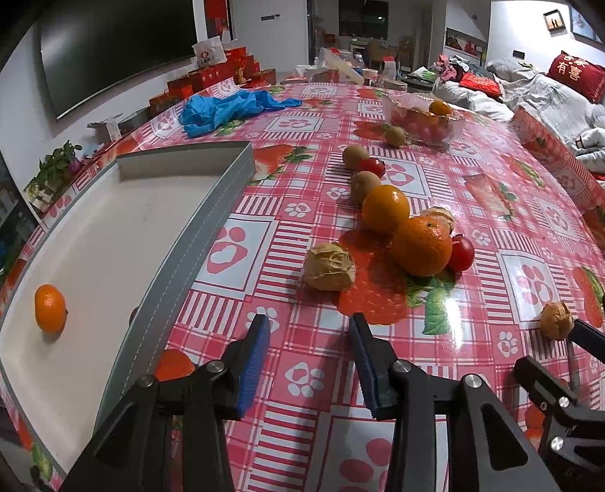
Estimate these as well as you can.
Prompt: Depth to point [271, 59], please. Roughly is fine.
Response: 318 centimetres

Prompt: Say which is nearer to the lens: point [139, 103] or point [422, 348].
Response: Point [422, 348]

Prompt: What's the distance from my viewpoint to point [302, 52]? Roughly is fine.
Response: 316 centimetres

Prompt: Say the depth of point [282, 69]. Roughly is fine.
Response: 332 centimetres

